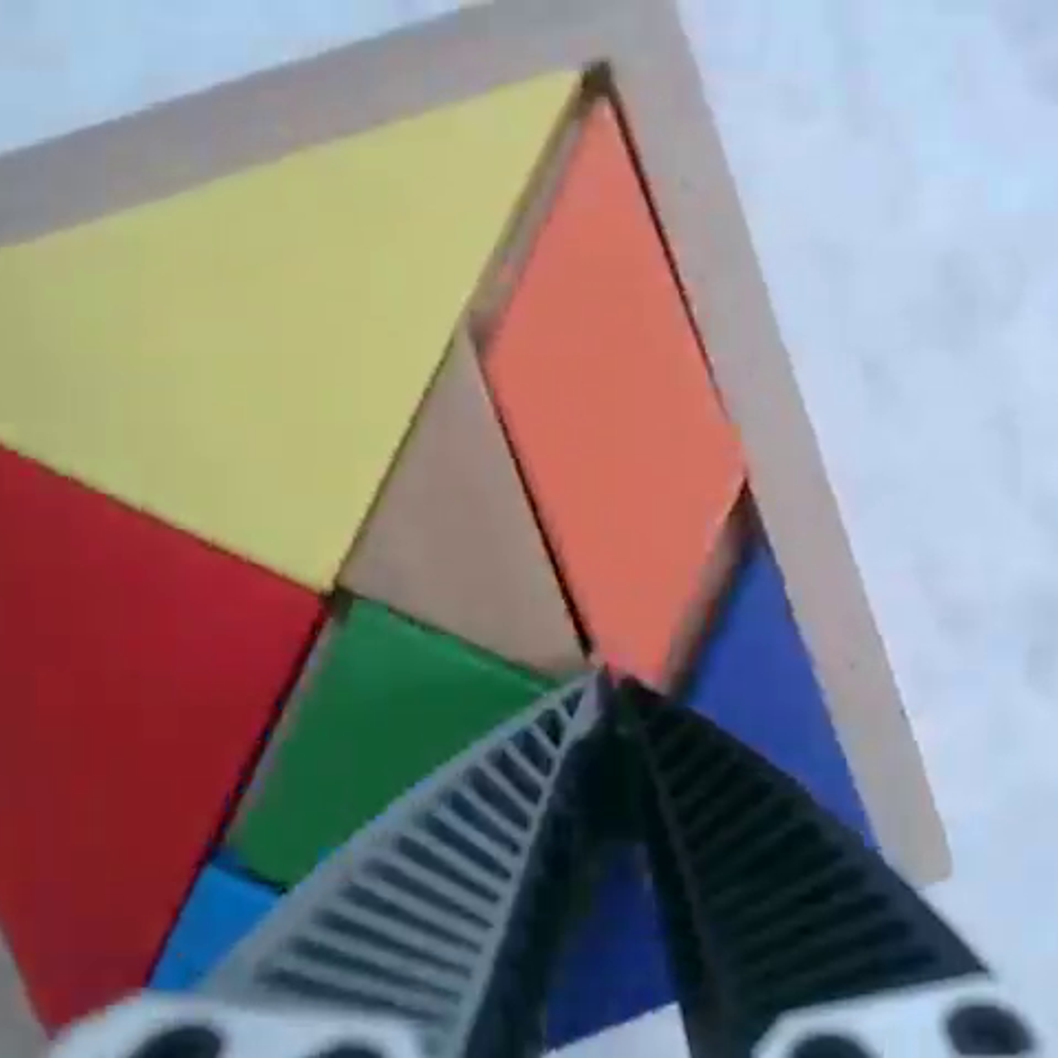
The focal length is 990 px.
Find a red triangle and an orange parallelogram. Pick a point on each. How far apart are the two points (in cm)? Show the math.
Red triangle: at (98, 686), depth: about 11.8 cm
Orange parallelogram: at (607, 397), depth: about 12.0 cm
Difference in the image plane: about 6.9 cm
Depth difference = 12.0 - 11.8 = 0.2 cm
Distance = sqrt(difference in the image plane^2 + depth difference^2) = sqrt(6.9^2 + 0.2^2) = 6.9 cm
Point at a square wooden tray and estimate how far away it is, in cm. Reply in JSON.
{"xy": [726, 331], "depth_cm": 12.1}
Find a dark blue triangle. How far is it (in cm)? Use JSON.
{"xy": [770, 695], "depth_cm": 12.7}
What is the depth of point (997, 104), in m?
0.131
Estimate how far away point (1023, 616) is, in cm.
13.6
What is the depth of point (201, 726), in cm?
11.9
